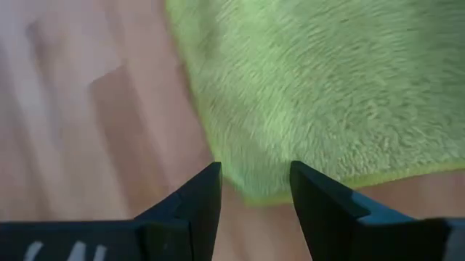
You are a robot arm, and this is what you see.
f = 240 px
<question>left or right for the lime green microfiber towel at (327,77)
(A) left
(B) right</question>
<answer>(B)</answer>
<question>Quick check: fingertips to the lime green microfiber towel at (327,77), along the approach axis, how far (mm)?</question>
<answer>8 mm</answer>
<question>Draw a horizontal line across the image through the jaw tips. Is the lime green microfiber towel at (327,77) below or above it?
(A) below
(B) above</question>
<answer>(B)</answer>
